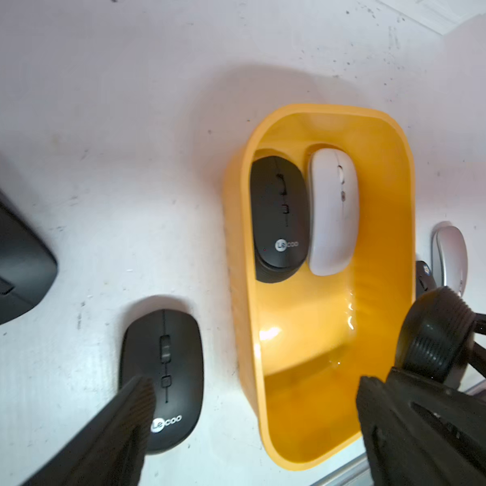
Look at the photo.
After mirroring the image left-to-right, is the white mouse near (334, 198) on the right or left side?
left

Suppose the image were accidentally flipped horizontally. Would the silver mouse near (450, 255) then show up to the right or left of the black mice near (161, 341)?
left

If a photographer sorted just the silver mouse near (450, 255) and the black mice into near and far layers, would the silver mouse near (450, 255) go in the background or the foreground?
the background

If the camera focused exactly on the silver mouse near (450, 255), would the black mice be blurred because it lies in front of the focus or behind the focus?
in front of the focus

If you widened the canvas to add room next to the black mice on the side away from the black mouse near (278, 184), which edge would you extend, left or right?
left

If the silver mouse near (450, 255) tows the black mouse near (278, 184) behind it, which way is the pair heading in the image, right or left?
right

